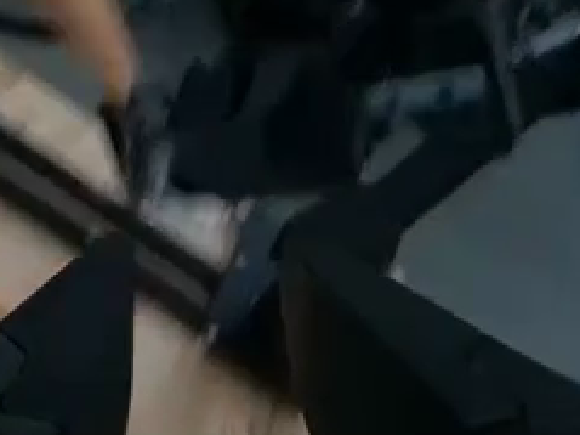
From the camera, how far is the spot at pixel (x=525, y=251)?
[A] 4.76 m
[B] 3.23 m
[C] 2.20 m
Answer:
B
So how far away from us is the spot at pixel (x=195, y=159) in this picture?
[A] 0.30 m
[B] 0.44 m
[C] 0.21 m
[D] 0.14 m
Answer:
A
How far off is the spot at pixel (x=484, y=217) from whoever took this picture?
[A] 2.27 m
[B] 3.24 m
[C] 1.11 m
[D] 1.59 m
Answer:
B
